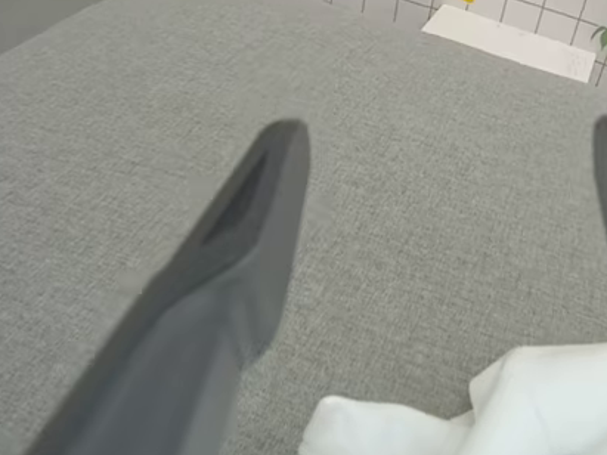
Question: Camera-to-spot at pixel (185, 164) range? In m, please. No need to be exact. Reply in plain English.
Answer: The distance from the camera to the spot at pixel (185, 164) comes out to 0.33 meters.

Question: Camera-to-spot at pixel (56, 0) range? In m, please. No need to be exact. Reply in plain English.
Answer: The distance from the camera to the spot at pixel (56, 0) comes out to 1.10 meters.

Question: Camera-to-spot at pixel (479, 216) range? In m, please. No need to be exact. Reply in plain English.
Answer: The distance from the camera to the spot at pixel (479, 216) comes out to 0.31 meters.

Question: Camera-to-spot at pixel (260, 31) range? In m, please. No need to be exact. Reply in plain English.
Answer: The distance from the camera to the spot at pixel (260, 31) comes out to 0.42 meters.

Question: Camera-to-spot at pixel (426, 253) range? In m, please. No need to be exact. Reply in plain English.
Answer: The distance from the camera to the spot at pixel (426, 253) comes out to 0.29 meters.

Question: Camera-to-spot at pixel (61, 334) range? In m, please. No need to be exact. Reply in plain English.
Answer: The distance from the camera to the spot at pixel (61, 334) comes out to 0.26 meters.

